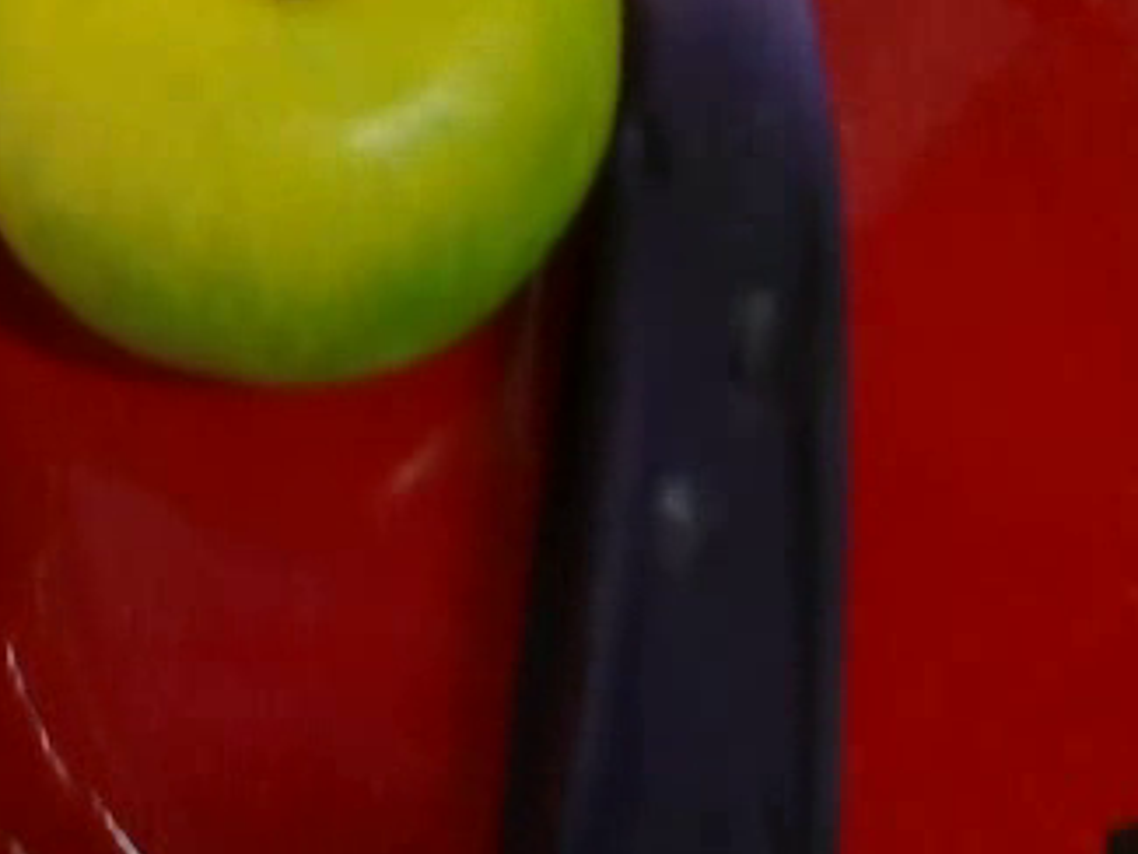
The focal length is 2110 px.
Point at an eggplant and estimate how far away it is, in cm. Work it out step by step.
Pixel: (705, 593)
Edge pixels: (543, 517), (847, 531)
Apparent size = sqrt((847 - 543)^2 + (531 - 517)^2) = 304 px
Physical size ≈ 3.5 cm
Depth = focal length * physical size / apparent size = 2110 * 3.5 / 304 = 24.3 cm
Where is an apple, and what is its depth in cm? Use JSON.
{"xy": [285, 89], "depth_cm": 23.1}
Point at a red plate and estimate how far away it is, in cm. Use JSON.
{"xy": [1125, 344], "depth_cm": 29.0}
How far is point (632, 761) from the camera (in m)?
0.237
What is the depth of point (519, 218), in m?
0.244
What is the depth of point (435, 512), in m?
0.281
